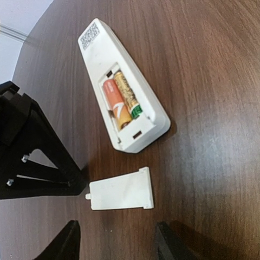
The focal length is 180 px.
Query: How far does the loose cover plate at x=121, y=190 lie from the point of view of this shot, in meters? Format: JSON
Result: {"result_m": 0.129}
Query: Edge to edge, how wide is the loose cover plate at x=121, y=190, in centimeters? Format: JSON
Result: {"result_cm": 2.5}
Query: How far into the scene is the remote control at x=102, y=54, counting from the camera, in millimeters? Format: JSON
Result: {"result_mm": 143}
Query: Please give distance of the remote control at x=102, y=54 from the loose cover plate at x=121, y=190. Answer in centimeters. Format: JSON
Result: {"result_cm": 11.0}
